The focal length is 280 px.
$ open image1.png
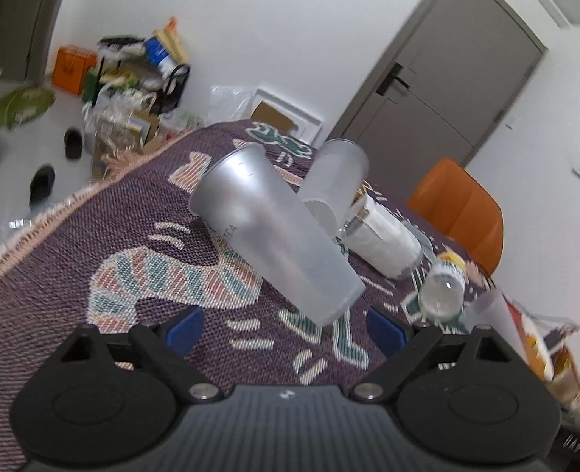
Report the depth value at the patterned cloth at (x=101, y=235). The depth is 17.9 centimetres.
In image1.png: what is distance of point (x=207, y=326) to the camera Roughly 17.6 centimetres from the viewpoint.
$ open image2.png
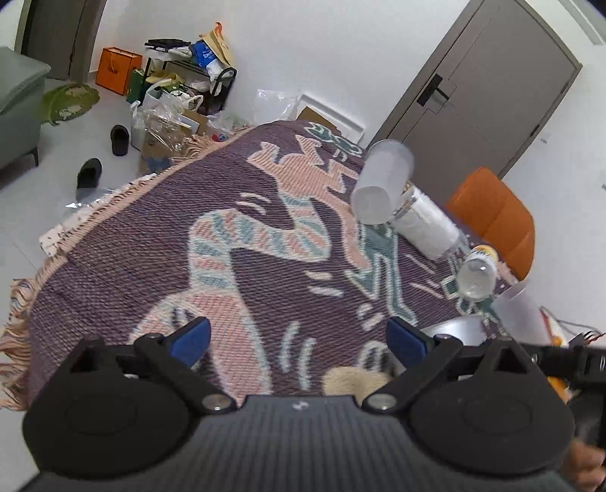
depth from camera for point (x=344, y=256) Its depth is about 28.1 centimetres.
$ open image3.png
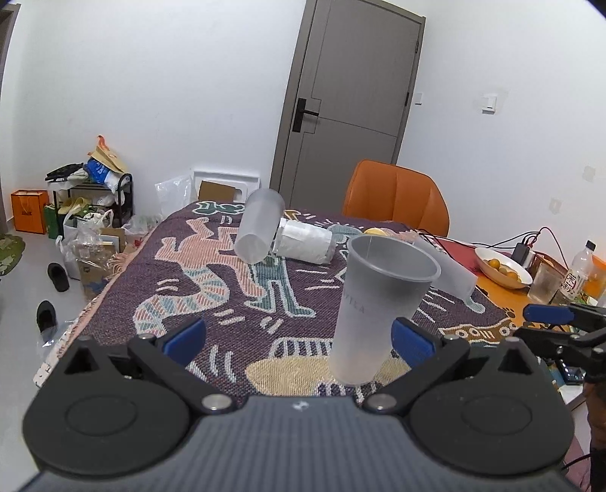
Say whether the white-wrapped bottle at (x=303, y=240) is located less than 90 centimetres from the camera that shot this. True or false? True
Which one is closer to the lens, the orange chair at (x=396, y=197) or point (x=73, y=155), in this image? It looks like the orange chair at (x=396, y=197) is nearer.
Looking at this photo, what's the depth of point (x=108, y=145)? Maybe 150.9 centimetres.
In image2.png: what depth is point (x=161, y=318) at That's 15.2 centimetres.
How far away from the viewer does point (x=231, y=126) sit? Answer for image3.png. It's roughly 163.5 centimetres from the lens.
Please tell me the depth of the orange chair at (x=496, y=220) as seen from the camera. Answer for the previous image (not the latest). 80.9 centimetres from the camera.
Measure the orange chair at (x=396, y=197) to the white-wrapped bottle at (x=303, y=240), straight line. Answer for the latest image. approx 70.4 centimetres
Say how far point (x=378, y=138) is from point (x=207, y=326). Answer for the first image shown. It comes to 165.8 centimetres.
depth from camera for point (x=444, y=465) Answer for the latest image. I'd estimate 3.6 centimetres.
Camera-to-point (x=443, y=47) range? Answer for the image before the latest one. It's 113.1 centimetres away.
